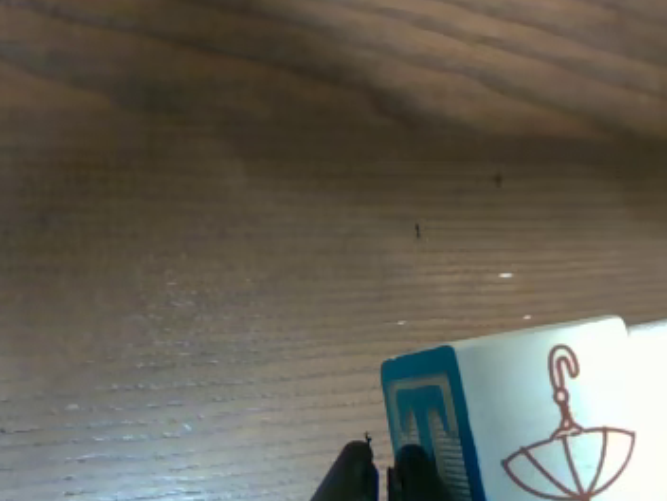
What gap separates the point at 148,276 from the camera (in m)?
0.184

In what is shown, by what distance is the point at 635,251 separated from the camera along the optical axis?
0.240 metres

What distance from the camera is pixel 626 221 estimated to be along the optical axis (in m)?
0.240

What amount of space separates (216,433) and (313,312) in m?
0.046

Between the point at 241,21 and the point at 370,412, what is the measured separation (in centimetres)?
13.2

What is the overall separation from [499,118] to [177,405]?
148 millimetres

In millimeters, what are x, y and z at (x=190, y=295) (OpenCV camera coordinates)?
(-42, 13, 187)

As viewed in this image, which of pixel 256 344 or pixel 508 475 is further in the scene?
pixel 256 344

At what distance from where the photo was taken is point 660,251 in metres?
0.244

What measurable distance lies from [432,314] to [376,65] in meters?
0.087

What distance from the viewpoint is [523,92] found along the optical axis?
229 mm

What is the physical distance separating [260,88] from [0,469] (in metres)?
0.130

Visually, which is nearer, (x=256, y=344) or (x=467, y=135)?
(x=256, y=344)

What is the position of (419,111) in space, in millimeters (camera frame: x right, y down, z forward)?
(31, -49, 215)

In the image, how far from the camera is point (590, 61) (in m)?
0.240

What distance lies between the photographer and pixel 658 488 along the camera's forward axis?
86 millimetres

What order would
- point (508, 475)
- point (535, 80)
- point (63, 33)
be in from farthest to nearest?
point (535, 80)
point (63, 33)
point (508, 475)

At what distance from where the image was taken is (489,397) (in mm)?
84

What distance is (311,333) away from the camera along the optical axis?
7.76 inches

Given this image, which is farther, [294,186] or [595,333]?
[294,186]

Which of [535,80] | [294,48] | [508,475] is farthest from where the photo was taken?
[535,80]

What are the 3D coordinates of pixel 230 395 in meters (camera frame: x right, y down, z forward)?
(-0.031, 0.044, 0.188)
